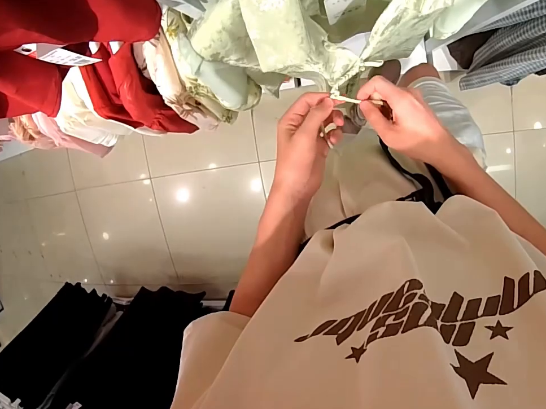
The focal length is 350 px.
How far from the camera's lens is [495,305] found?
252 mm

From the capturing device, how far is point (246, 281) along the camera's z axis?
1.591ft

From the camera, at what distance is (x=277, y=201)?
1.484ft

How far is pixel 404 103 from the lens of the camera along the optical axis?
390 millimetres

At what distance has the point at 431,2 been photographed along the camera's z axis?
0.299 meters

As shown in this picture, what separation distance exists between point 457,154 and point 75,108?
74.9cm

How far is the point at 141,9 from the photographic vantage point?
0.875 feet

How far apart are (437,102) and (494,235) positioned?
1.517 feet

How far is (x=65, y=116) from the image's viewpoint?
0.679 metres

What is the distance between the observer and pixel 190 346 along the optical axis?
416 mm

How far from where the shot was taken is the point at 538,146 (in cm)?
123.7

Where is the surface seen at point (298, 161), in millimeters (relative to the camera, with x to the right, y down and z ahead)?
(31, -54, 431)

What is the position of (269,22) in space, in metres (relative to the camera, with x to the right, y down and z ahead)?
(-0.011, -0.171, 0.302)

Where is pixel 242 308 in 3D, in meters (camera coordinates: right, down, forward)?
(-0.048, 0.144, 0.478)
